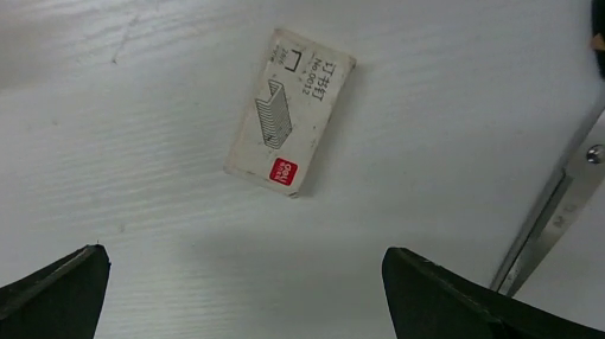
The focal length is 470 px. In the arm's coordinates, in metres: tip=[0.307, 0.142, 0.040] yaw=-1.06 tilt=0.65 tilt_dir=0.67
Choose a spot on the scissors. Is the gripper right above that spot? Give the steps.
Scissors: at (593, 155)
Where the gripper would land: (256, 221)
Error right in the image ≈ 0.122 m
Error up in the image ≈ 0.028 m
Image right, in the arm's axes = (cos(yaw), sin(yaw)) = (cos(-1.06), sin(-1.06)) = (0.489, -0.872)
Image up, in the arm's axes = (-sin(yaw), cos(yaw)) = (0.872, 0.489)
Move = error right * image right + error up * image up = 0.122 * (0.489, -0.872) + 0.028 * (0.872, 0.489) = (0.084, -0.093) m
Goal = tip + move = (0.307, 0.142) + (0.084, -0.093) = (0.391, 0.049) m
Distance to move = sqrt(0.084^2 + (-0.093)^2) = 0.125 m
Lined up (within 0.02 m)? 0.125 >= 0.02, so no
